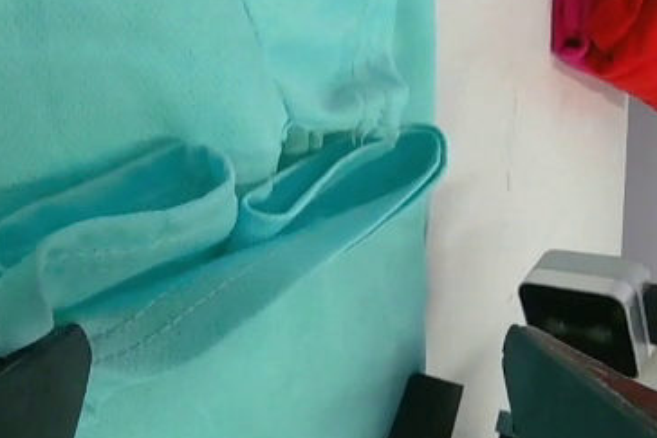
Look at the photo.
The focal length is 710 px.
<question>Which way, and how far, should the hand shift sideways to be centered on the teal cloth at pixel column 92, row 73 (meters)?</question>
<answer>The side-to-side move that centers the gripper on the teal cloth at pixel column 92, row 73 is 0.042 meters to the left.</answer>
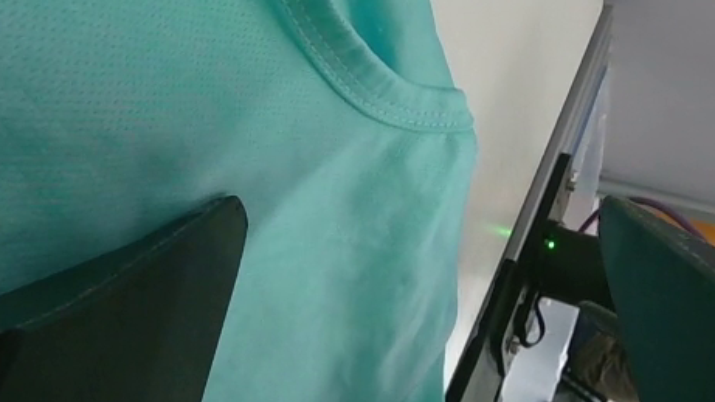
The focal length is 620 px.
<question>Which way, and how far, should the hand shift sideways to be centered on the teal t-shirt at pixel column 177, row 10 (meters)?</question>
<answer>The side-to-side move that centers the gripper on the teal t-shirt at pixel column 177, row 10 is 0.045 meters to the left.</answer>
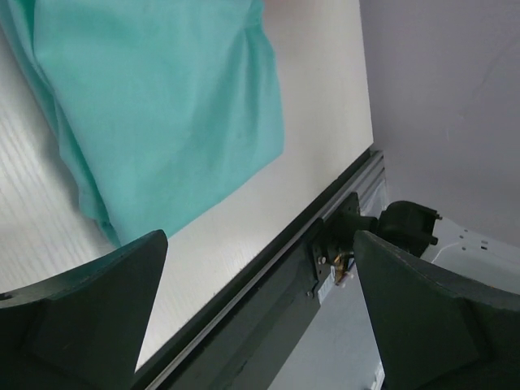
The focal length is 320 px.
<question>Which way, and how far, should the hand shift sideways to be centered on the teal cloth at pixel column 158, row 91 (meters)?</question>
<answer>The side-to-side move that centers the gripper on the teal cloth at pixel column 158, row 91 is 0.075 meters to the left.</answer>
